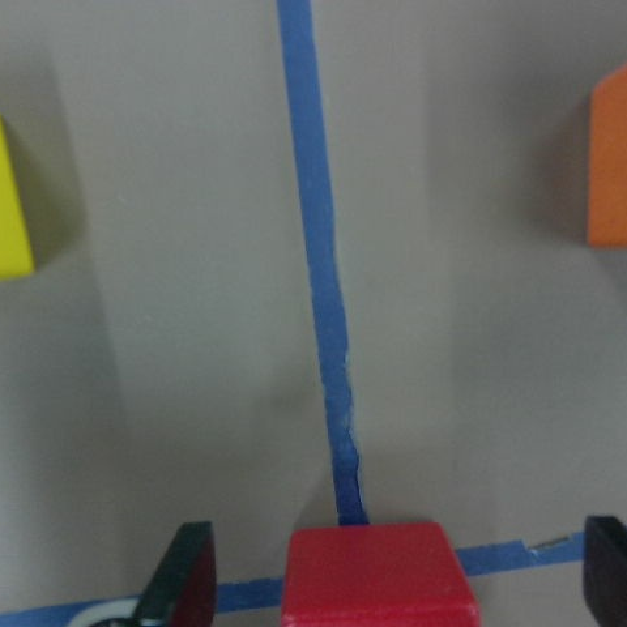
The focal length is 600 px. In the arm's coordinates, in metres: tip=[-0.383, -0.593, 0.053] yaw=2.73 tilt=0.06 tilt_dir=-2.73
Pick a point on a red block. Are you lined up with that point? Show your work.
Red block: pixel (371, 575)
Where the gripper would land: (377, 473)
Error right in the picture ~ -0.005 m
Error up in the picture ~ -0.019 m
Picture right, in the arm's axes = (cos(yaw), sin(yaw)) = (cos(2.73), sin(2.73)) = (-0.916, 0.400)
Picture up, in the arm's axes = (-sin(yaw), cos(yaw)) = (-0.400, -0.916)
Move = error right * picture right + error up * picture up = -0.005 * (-0.916, 0.400) + (-0.019) * (-0.400, -0.916) = (0.012, 0.015) m
Goal = tip + move = (-0.383, -0.593) + (0.012, 0.015) = (-0.371, -0.578) m
Distance to move = sqrt(0.012**2 + 0.015**2) = 0.019 m
Lined up (within 0.02 m)? 0.019 < 0.02, so yes
